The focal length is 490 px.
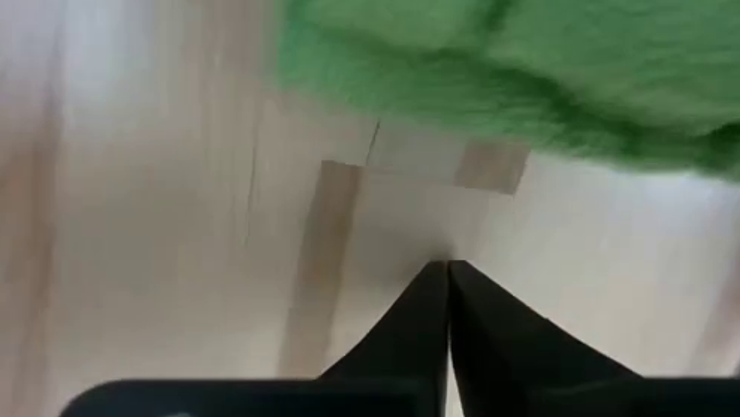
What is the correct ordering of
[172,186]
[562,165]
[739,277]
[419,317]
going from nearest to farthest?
[419,317], [172,186], [562,165], [739,277]

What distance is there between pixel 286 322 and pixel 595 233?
0.275 feet

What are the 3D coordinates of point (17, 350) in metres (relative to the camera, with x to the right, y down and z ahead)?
(-0.071, 0.028, 0.101)

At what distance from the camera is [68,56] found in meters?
0.085

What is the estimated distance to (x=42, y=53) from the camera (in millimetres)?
84

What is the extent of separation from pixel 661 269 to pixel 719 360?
56 millimetres

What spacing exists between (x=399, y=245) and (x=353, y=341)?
0.088 feet

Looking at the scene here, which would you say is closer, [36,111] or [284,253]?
[36,111]

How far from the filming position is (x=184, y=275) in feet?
0.340

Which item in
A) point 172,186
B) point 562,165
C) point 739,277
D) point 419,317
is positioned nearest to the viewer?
point 419,317

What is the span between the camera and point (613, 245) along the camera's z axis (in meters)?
0.131

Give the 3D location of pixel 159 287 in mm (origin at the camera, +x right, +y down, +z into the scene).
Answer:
(-44, 16, 103)

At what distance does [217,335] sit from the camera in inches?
4.34

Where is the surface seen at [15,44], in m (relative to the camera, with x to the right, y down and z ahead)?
(-0.059, -0.027, 0.082)

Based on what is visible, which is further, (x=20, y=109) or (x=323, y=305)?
(x=323, y=305)

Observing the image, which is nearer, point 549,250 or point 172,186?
point 172,186

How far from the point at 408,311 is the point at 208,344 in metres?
0.054

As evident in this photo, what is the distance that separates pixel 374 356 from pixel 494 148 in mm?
63

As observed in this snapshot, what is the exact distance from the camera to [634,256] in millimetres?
134

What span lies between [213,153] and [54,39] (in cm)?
3.1

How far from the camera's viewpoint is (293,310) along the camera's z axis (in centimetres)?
11.3

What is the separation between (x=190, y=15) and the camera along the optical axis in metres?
0.087

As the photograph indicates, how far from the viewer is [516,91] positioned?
0.101 metres
